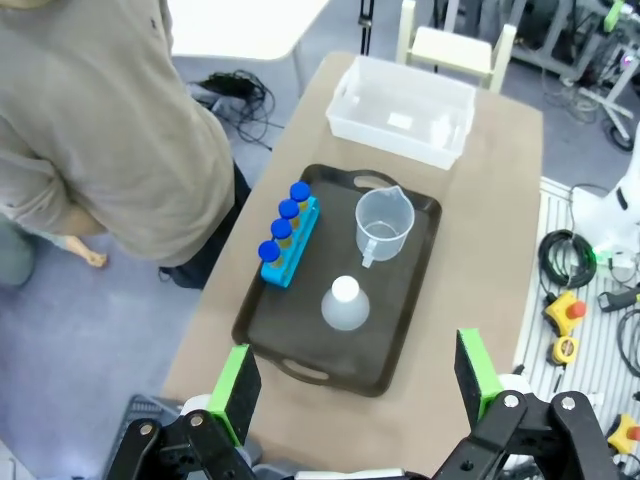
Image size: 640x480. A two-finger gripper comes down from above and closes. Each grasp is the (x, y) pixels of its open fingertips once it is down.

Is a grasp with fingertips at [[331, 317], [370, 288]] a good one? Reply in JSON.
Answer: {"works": true}

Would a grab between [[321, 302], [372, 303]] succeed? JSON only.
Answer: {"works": true}

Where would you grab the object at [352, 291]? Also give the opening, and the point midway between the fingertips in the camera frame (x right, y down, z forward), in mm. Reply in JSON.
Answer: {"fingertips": [[324, 283], [368, 287]], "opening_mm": 67, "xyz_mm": [36, 59, 543]}

